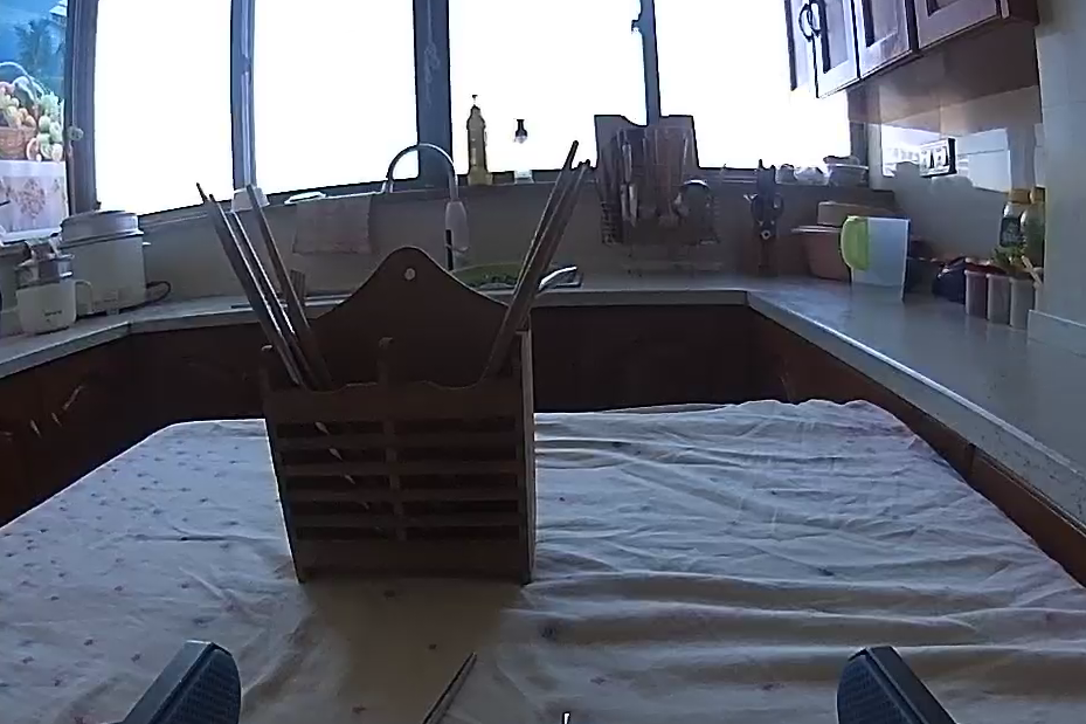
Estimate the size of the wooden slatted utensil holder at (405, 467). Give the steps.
Physical span ~ 19.1 cm
Opposite edges: (398, 249), (398, 576)
Span in the image = 576 - 249 = 327 px
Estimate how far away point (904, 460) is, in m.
0.55
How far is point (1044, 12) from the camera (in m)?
0.66
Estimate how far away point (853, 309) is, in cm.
110.2
